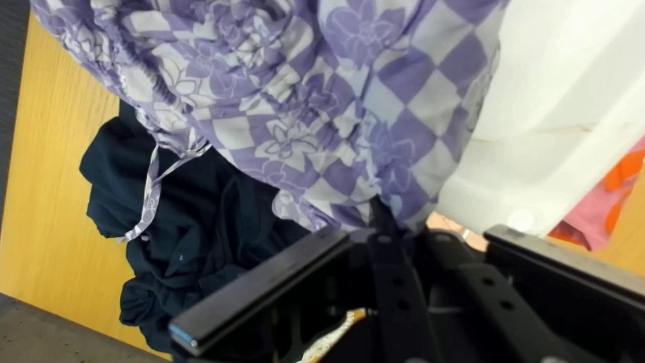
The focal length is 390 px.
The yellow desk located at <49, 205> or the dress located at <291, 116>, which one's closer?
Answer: the dress
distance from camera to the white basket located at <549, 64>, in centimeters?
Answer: 17.9 cm
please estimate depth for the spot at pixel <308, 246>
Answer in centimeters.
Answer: 11.9 cm
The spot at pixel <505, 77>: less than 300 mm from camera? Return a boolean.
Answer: true
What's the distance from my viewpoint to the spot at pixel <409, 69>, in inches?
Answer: 5.2 in
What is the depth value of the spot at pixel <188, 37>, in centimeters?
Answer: 15.3 cm
